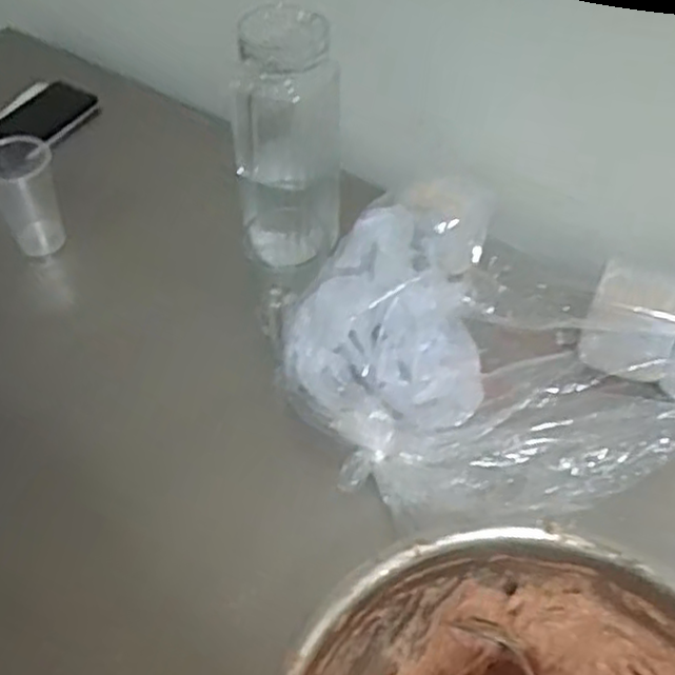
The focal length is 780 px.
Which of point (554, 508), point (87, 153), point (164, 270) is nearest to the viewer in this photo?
point (554, 508)

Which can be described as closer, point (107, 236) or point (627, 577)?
point (627, 577)

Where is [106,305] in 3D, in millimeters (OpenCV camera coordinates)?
(-341, -47, 1144)

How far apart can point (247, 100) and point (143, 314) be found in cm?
61.5

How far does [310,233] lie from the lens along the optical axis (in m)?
0.75

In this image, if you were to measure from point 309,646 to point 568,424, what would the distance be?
11.61 inches

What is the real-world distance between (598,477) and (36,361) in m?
0.88

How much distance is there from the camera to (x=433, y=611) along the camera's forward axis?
0.51 meters

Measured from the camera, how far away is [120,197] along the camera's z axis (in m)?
1.10

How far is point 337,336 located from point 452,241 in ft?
0.54

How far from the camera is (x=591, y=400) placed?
62.5cm

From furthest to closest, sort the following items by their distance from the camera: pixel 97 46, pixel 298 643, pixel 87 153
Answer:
pixel 97 46
pixel 87 153
pixel 298 643

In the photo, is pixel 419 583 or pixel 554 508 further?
pixel 554 508

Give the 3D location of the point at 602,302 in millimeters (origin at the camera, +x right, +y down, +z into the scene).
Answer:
(222, -29, 653)

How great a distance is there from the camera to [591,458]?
617mm

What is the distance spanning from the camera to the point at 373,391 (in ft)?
2.11

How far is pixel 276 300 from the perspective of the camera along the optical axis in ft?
2.14

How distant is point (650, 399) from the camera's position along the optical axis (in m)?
0.62

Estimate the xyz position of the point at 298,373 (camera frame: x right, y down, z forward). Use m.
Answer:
(-0.032, 0.030, 0.644)

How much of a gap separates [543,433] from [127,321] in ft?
2.38

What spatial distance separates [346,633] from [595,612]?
0.522ft

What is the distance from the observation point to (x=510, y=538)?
471 millimetres

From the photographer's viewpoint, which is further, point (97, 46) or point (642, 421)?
point (97, 46)
